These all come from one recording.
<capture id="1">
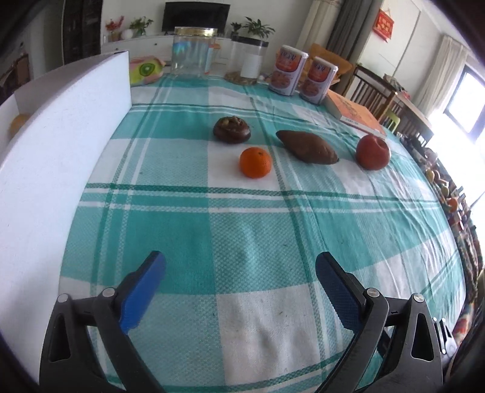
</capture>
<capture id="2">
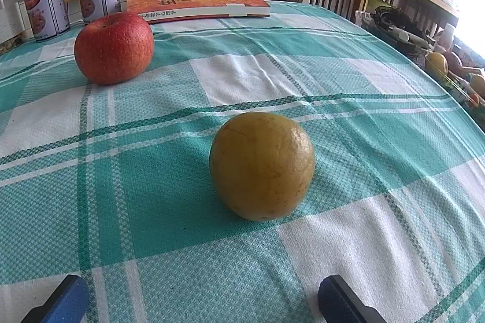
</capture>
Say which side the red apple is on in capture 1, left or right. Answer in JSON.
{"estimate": "right"}
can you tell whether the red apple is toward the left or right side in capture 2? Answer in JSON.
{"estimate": "left"}
